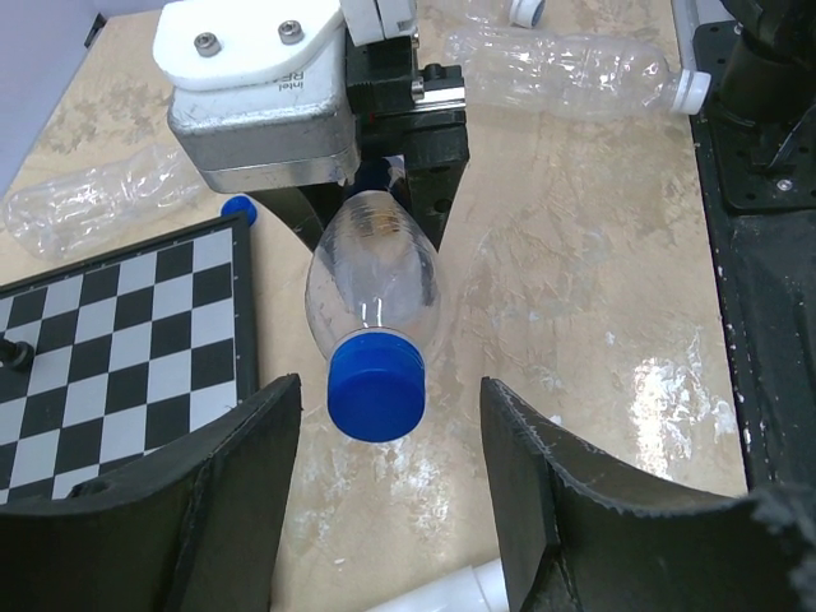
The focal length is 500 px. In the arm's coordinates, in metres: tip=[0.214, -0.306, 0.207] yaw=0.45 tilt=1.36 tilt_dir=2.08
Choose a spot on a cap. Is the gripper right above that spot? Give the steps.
Cap: at (375, 369)
Where the gripper would land: (388, 392)
Offset right in the picture ≈ 0.003 m
Offset up in the picture ≈ -0.003 m
Picture right, in the arm's axes = (cos(yaw), sin(yaw)) = (cos(0.45), sin(0.45)) = (0.900, 0.435)
Picture up, in the arm's axes = (-sin(yaw), cos(yaw)) = (-0.435, 0.900)
Move = offset right × picture right + offset up × picture up = 0.003 × (0.900, 0.435) + (-0.003) × (-0.435, 0.900) = (0.004, -0.001) m
New position = tip + move = (0.214, -0.306) + (0.004, -0.001) = (0.218, -0.307) m
Distance to move = √(0.004² + (-0.001)²) = 0.004 m
Lined up (within 0.02 m)? 0.004 < 0.02, so yes
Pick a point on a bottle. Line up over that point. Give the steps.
Bottle: at (588, 77)
Where the gripper would land: (388, 392)
Offset right in the picture ≈ 0.115 m
Offset up in the picture ≈ 0.304 m
Picture right, in the arm's axes = (cos(yaw), sin(yaw)) = (cos(0.45), sin(0.45)) = (0.900, 0.435)
Picture up, in the arm's axes = (-sin(yaw), cos(yaw)) = (-0.435, 0.900)
Move = offset right × picture right + offset up × picture up = 0.115 × (0.900, 0.435) + 0.304 × (-0.435, 0.900) = (-0.029, 0.324) m
New position = tip + move = (0.214, -0.306) + (-0.029, 0.324) = (0.185, 0.018) m
Distance to move = √((-0.029)² + 0.324²) = 0.325 m
Lined up before the move (within 0.02 m)? 0.325 ≥ 0.02, so no
